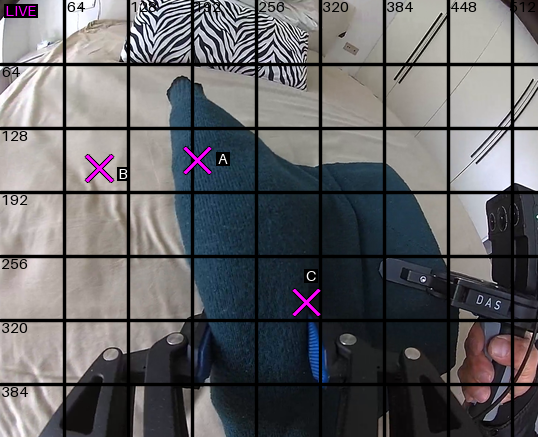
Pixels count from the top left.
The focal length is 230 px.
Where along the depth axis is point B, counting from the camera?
7.6 in

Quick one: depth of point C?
3.8 in

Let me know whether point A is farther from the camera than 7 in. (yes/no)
no

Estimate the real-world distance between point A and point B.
6.8 in

